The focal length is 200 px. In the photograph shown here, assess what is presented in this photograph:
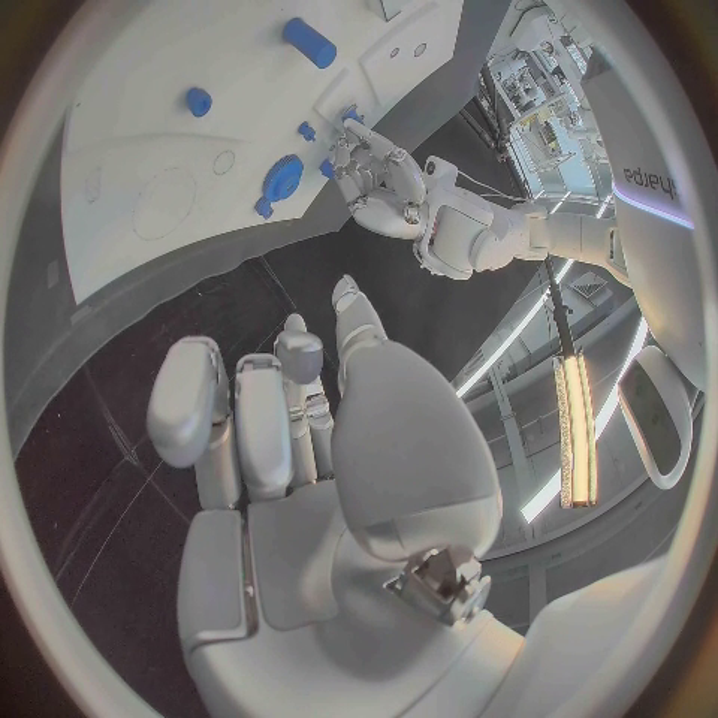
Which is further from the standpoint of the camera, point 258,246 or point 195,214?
point 258,246

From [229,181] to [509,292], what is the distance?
1.678 metres

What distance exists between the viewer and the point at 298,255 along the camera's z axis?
0.829 metres

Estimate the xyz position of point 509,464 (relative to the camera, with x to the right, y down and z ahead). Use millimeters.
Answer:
(2010, 1081, 1978)

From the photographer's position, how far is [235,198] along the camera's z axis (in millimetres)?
188

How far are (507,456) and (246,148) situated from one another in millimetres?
3072

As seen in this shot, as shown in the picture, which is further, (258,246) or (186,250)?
(258,246)

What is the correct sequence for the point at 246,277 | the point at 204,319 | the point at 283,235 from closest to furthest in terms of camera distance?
the point at 283,235 < the point at 204,319 < the point at 246,277

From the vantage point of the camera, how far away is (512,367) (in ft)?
9.188

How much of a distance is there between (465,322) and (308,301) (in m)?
0.981

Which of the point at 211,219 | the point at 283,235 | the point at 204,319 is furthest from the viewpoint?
the point at 204,319

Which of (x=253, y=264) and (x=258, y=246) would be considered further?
(x=253, y=264)

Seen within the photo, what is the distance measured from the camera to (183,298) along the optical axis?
507 millimetres

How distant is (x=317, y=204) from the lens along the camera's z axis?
0.411 m

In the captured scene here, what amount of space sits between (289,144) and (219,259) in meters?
0.178

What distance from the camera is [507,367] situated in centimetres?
285.0

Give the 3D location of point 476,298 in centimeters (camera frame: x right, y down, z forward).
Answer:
(81.0, -31.7, 114.6)

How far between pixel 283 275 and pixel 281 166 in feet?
2.253

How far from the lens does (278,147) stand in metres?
0.174

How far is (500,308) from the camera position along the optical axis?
48.12 inches

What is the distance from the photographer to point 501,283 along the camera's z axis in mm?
1155

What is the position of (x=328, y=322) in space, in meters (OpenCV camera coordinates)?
(-0.113, -0.141, 0.953)

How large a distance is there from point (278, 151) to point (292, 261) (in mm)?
691
